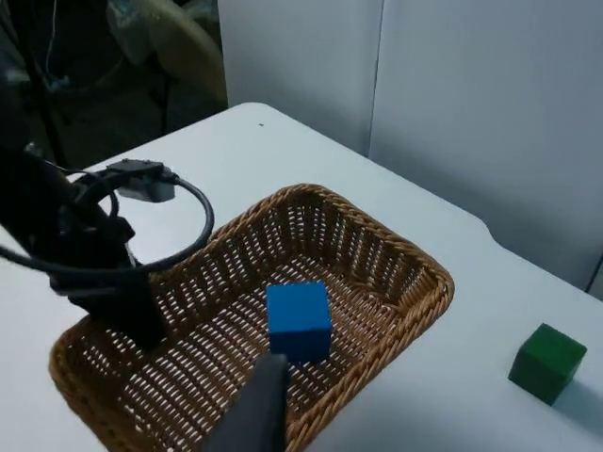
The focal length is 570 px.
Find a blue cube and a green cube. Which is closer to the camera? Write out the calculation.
Blue cube: at (298, 306), depth ~ 46.5 cm
Green cube: at (547, 360), depth ~ 56.1 cm
Compare the depths: 46.5 < 56.1
Closer: blue cube
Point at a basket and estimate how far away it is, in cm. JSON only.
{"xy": [160, 399], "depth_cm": 50.7}
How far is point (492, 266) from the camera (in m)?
0.734
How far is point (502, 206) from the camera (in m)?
0.821
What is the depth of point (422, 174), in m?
0.910
